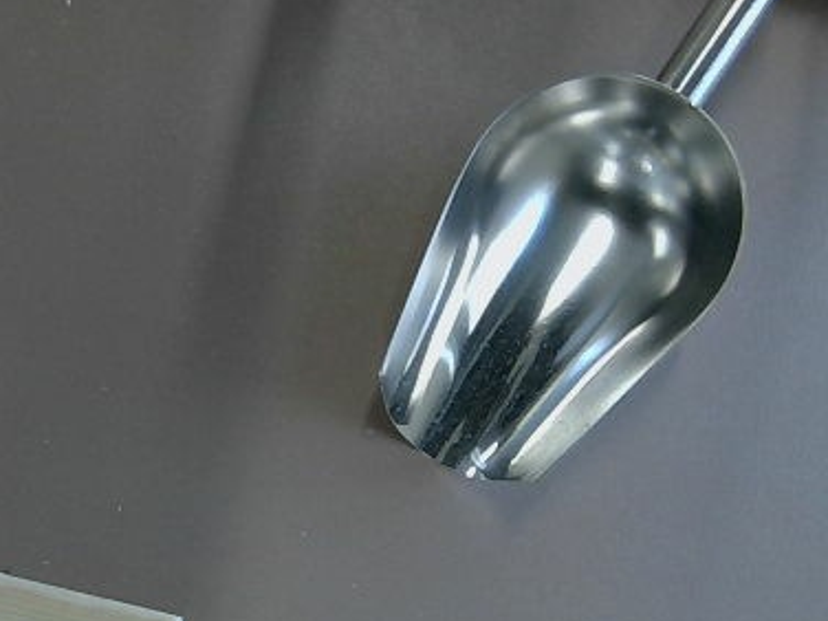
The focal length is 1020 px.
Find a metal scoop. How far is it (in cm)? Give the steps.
Location: (569, 285)
Endpoints: (515, 105), (742, 219)
Apparent span = sqrt((742 - 515)^2 + (219 - 105)^2) = 254 px
Physical span: about 8.5 cm
Depth = focal length * physical span / apparent span = 1020 * 8.5 / 254 = 34.1 cm
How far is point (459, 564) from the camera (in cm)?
37.4
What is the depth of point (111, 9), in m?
0.385
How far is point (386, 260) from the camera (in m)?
0.382
